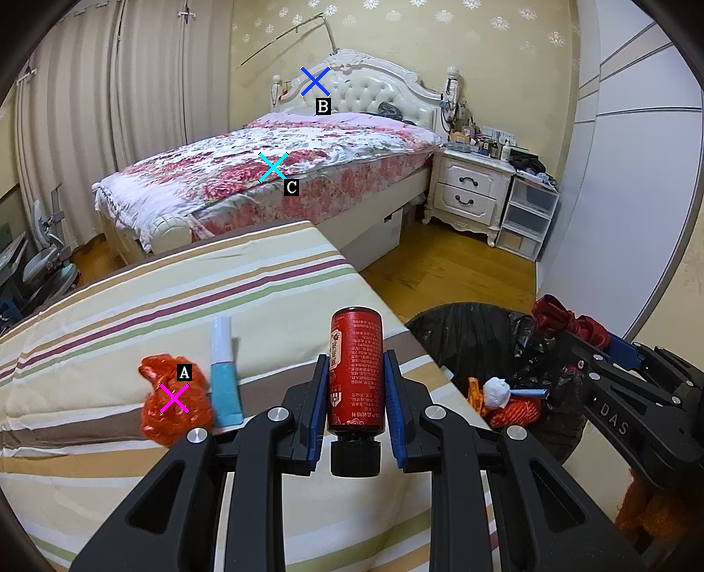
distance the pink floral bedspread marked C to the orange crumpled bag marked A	0.714 m
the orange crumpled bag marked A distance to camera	0.132 m
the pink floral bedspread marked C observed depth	0.687 m
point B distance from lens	1.903 m
